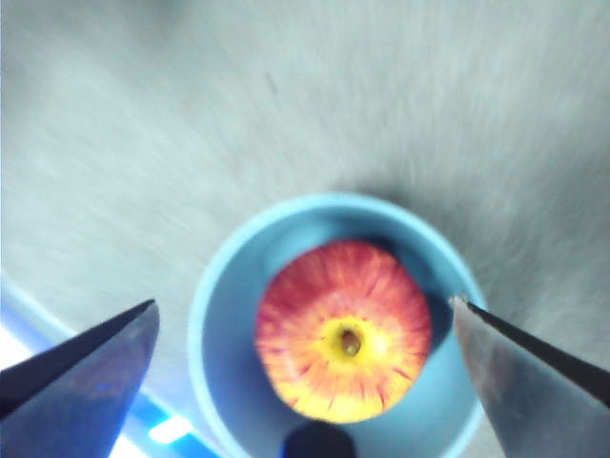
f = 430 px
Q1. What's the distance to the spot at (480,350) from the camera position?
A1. 99 mm

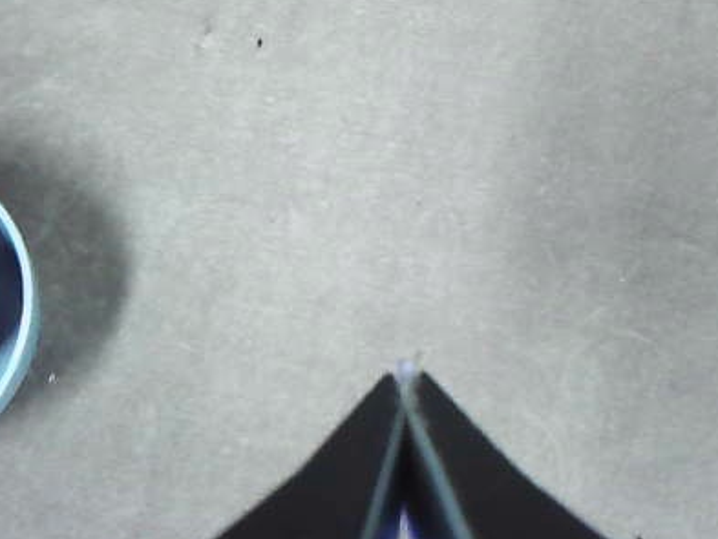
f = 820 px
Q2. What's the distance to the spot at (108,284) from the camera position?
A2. 352 mm

